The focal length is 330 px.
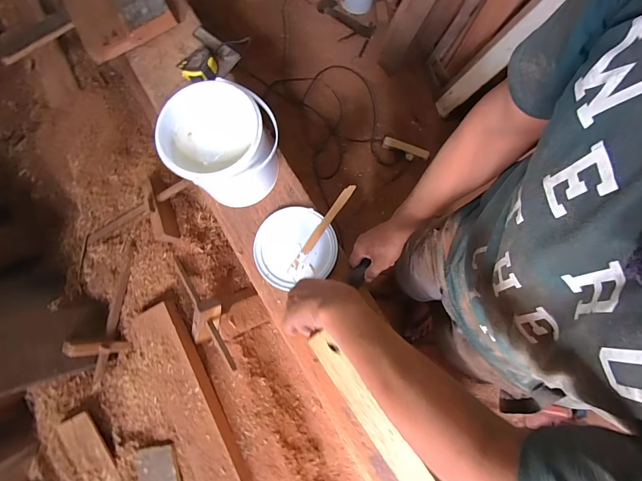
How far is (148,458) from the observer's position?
0.778m

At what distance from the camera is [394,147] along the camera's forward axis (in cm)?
147.1

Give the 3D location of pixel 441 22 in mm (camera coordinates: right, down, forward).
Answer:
(531, -963, 1447)

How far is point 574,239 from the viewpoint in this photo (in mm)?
245

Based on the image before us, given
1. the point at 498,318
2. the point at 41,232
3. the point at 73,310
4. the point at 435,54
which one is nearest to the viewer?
the point at 498,318

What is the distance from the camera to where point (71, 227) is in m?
0.941

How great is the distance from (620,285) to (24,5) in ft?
5.397

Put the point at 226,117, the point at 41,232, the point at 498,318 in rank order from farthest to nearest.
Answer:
the point at 41,232 → the point at 226,117 → the point at 498,318

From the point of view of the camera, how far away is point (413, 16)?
4.789ft

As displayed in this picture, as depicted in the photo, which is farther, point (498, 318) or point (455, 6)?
point (455, 6)

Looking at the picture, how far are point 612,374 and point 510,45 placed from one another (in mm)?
1343

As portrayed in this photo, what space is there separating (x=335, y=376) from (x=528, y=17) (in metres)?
1.346

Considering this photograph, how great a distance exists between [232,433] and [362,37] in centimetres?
178.5

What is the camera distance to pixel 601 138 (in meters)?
0.219

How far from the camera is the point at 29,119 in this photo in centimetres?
104.1

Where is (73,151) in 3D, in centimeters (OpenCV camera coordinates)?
(-71.1, -25.7, 96.6)

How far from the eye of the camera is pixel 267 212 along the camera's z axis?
0.742 metres

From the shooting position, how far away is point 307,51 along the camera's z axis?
1.656 metres

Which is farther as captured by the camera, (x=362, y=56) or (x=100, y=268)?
(x=362, y=56)

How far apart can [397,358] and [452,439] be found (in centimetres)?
9.6

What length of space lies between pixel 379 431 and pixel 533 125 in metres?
0.420

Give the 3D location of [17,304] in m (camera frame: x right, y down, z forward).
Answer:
(-0.753, 0.158, 0.838)

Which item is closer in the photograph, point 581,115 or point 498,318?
point 581,115
